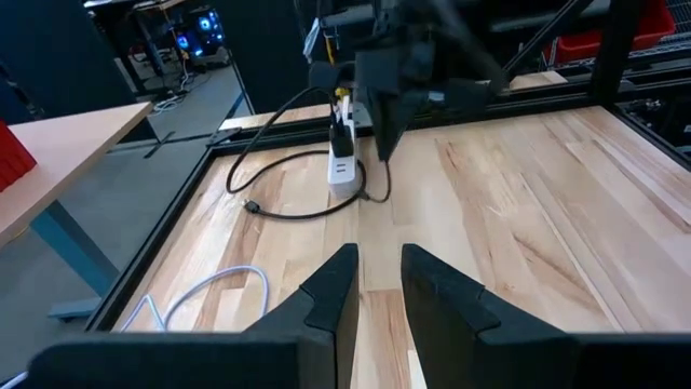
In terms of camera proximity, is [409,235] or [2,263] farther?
[2,263]

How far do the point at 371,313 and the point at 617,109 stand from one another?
561mm

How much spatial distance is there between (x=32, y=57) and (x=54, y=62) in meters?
0.140

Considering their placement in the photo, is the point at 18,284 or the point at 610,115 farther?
the point at 18,284

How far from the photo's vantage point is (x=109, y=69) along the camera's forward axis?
8.734ft

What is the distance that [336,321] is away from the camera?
0.200ft

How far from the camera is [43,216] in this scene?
3.820ft

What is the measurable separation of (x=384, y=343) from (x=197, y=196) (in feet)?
1.375

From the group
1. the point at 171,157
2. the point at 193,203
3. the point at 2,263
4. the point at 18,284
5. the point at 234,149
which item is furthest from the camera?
the point at 171,157

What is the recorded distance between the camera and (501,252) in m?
0.398

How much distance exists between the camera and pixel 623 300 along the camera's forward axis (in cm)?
32.9

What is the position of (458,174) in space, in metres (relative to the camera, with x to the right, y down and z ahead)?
(0.165, -0.035, 0.525)

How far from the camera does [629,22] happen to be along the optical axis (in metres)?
0.528

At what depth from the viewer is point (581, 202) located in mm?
438

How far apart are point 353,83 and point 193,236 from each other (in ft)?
1.055

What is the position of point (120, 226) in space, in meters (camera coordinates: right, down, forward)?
(-1.348, 0.168, 2.050)

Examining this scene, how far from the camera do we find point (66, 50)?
100.93 inches

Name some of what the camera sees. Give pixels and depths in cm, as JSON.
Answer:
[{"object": "white block", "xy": [344, 168], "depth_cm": 53.3}]
